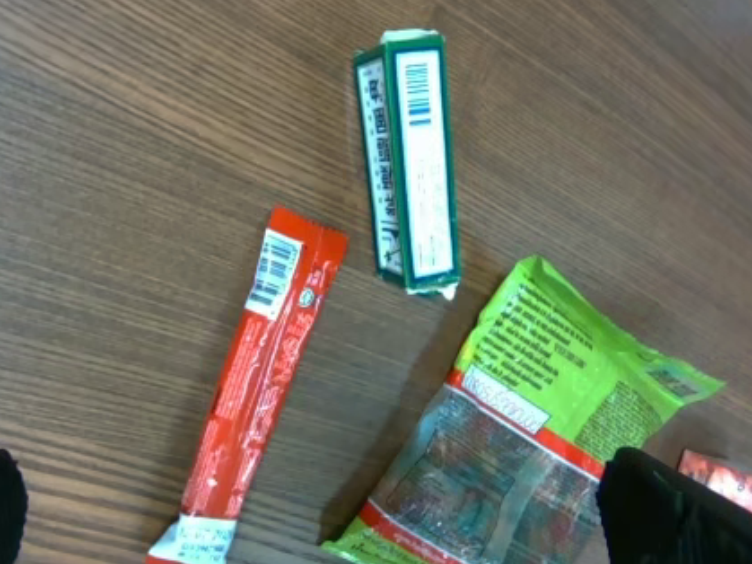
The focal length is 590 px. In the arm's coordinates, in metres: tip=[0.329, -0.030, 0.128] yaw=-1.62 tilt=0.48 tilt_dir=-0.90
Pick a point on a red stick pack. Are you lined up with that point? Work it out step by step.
Red stick pack: at (304, 246)
Spot straight below the gripper: (181, 309)
Error right in the picture ≈ 0.049 m
Error up in the picture ≈ 0.023 m
Picture right, in the arm's axes = (cos(yaw), sin(yaw)) = (cos(-1.62), sin(-1.62)) = (-0.049, -0.999)
Picture up, in the arm's axes = (-sin(yaw), cos(yaw)) = (0.999, -0.049)
Move = error right × picture right + error up × picture up = 0.049 × (-0.049, -0.999) + 0.023 × (0.999, -0.049) = (0.021, -0.050) m
Target = tip + move = (0.329, -0.030) + (0.021, -0.050) = (0.350, -0.080) m
Distance to move = √(0.021² + (-0.050)²) = 0.054 m
Lined up (within 0.02 m)? 0.054 ≥ 0.02, so no
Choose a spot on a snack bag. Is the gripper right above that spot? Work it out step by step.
Snack bag: at (476, 523)
Spot straight below the gripper: (181, 309)
Error right in the picture ≈ 0.130 m
Error up in the picture ≈ -0.107 m
Picture right, in the arm's axes = (cos(yaw), sin(yaw)) = (cos(-1.62), sin(-1.62)) = (-0.049, -0.999)
Picture up, in the arm's axes = (-sin(yaw), cos(yaw)) = (0.999, -0.049)
Move = error right × picture right + error up × picture up = 0.130 × (-0.049, -0.999) + (-0.107) × (0.999, -0.049) = (-0.113, -0.125) m
Target = tip + move = (0.329, -0.030) + (-0.113, -0.125) = (0.216, -0.155) m
Distance to move = √((-0.113)² + (-0.125)²) = 0.169 m
Lined up (within 0.02 m)? 0.169 ≥ 0.02, so no
